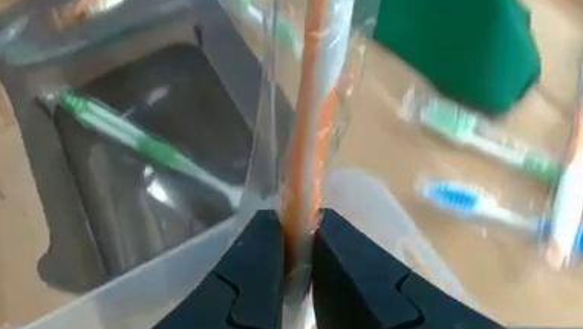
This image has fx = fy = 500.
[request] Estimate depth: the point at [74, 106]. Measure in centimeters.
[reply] 33.3
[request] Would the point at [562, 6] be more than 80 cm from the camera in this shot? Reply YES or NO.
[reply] NO
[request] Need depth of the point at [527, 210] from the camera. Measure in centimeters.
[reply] 29.0
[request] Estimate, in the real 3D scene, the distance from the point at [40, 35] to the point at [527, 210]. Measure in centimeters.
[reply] 31.8
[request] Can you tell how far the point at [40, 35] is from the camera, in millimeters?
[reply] 312
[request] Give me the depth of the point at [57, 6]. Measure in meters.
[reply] 0.304
